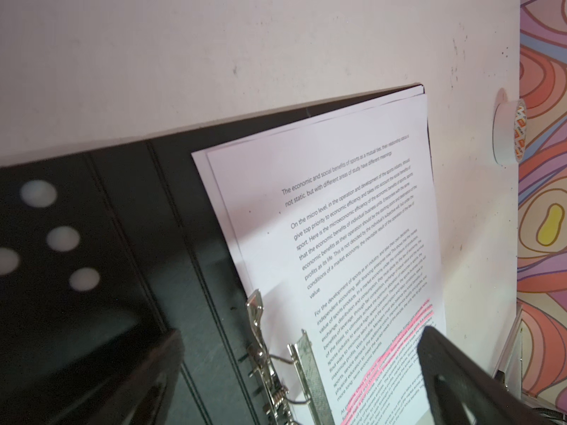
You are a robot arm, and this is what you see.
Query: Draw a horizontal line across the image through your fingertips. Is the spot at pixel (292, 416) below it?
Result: yes
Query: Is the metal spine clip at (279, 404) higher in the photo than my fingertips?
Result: no
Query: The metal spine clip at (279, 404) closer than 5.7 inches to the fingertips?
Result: yes
